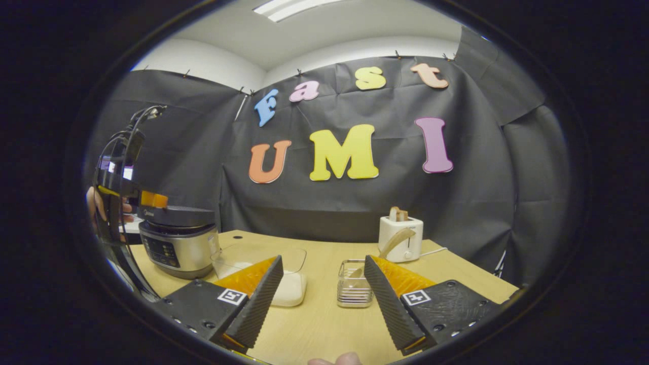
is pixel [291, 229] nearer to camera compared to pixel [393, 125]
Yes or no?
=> no
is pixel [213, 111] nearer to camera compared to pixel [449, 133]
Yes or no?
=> no
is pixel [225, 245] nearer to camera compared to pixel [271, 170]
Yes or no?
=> yes
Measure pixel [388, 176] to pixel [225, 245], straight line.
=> about 87.1 cm
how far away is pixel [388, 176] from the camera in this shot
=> about 73.2 cm
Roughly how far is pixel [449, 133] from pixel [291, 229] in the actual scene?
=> about 103.0 cm
